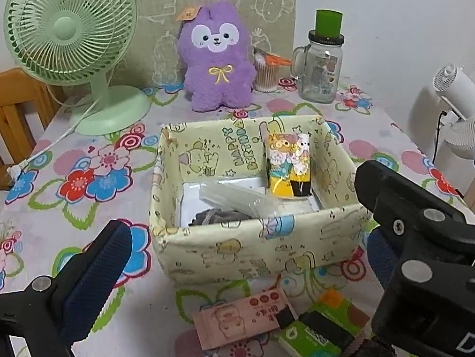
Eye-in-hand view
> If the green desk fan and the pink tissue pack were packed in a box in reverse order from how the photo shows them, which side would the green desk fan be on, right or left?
right
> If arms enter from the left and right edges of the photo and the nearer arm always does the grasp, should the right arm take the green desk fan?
no
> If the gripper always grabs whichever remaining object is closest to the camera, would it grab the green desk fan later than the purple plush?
no
